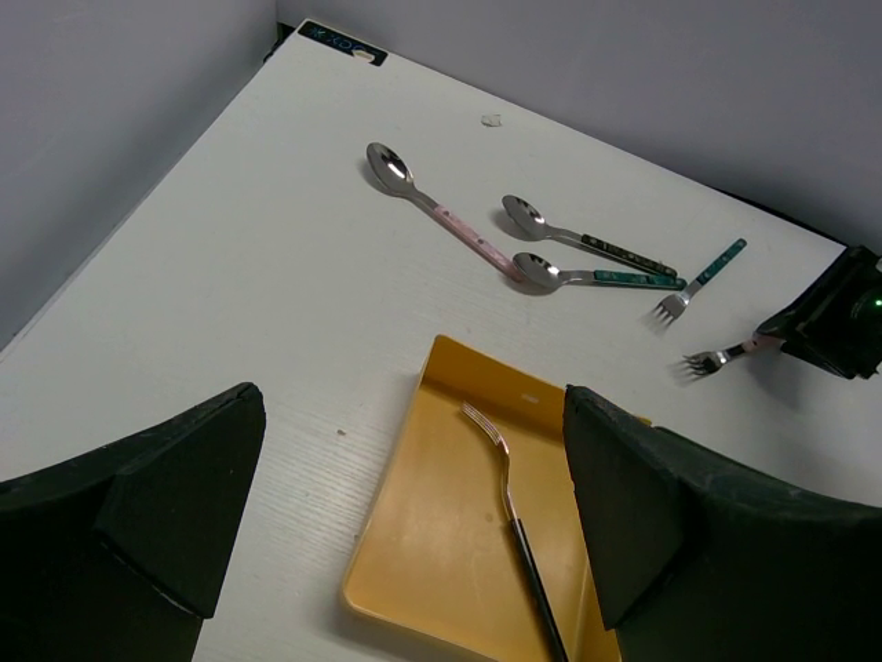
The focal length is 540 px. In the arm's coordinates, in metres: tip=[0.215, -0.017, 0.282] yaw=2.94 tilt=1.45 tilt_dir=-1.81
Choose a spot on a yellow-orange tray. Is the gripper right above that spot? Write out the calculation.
Yellow-orange tray: pixel (433, 571)
Going straight down, the gripper lands at: (322, 562)
Error right in the picture ≈ 0.079 m
Error up in the picture ≈ -0.003 m
Picture right, in the arm's axes = (cos(yaw), sin(yaw)) = (cos(2.94), sin(2.94)) = (-0.980, 0.200)
Picture up, in the arm's axes = (-sin(yaw), cos(yaw)) = (-0.200, -0.980)
Move = error right * picture right + error up * picture up = 0.079 * (-0.980, 0.200) + (-0.003) * (-0.200, -0.980) = (-0.077, 0.019) m
Target = tip + move = (0.215, -0.017) + (-0.077, 0.019) = (0.138, 0.002) m
Distance to move = sqrt((-0.077)^2 + 0.019^2) = 0.079 m
Lined up (within 0.02 m)? 0.079 >= 0.02, so no
